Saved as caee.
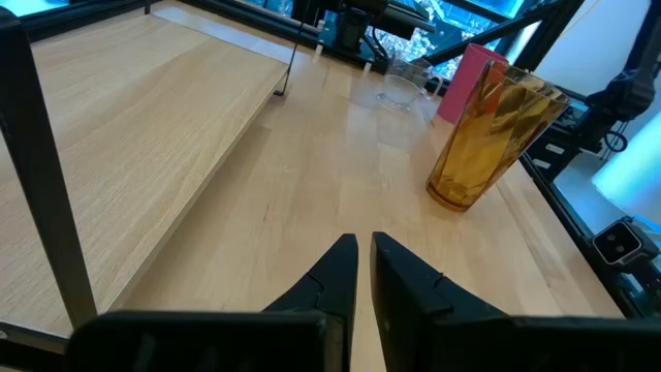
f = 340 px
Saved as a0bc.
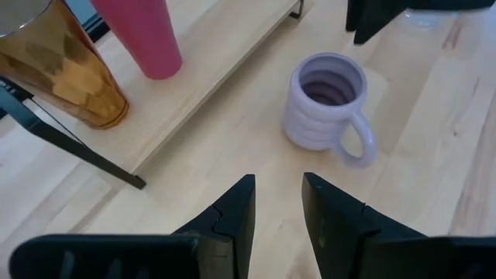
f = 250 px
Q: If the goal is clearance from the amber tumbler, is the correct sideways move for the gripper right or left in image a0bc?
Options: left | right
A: right
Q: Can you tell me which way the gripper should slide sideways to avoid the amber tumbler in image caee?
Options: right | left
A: left
